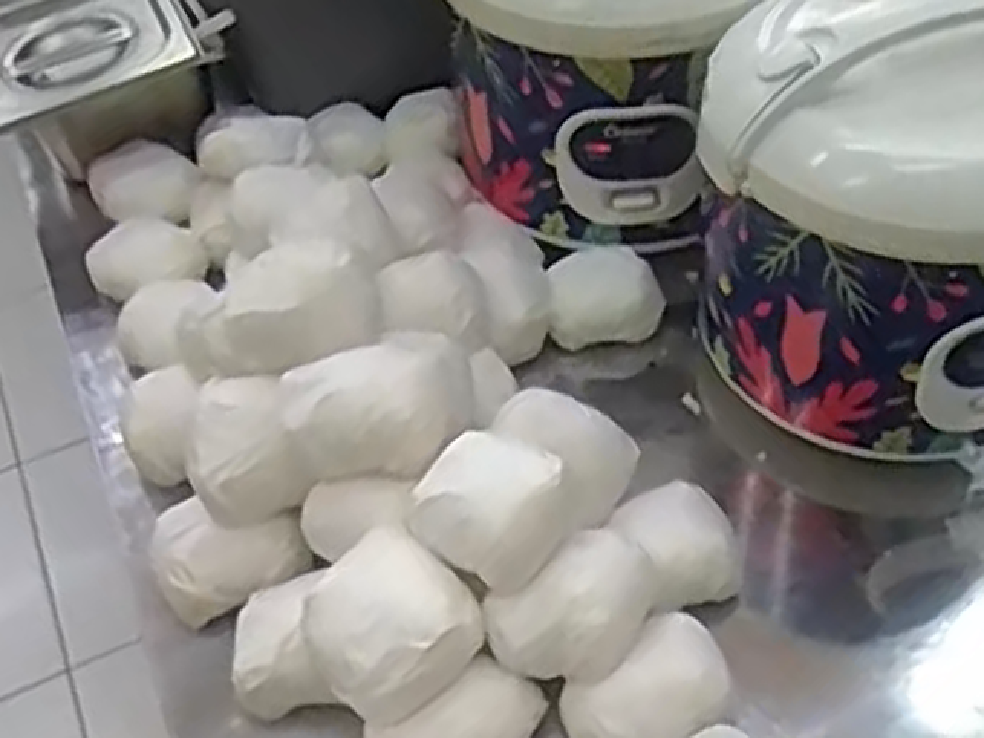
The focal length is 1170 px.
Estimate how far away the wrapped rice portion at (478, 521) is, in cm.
60.5
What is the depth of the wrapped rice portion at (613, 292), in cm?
81.1
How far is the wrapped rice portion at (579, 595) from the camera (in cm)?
60.2
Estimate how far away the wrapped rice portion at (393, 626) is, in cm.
59.2
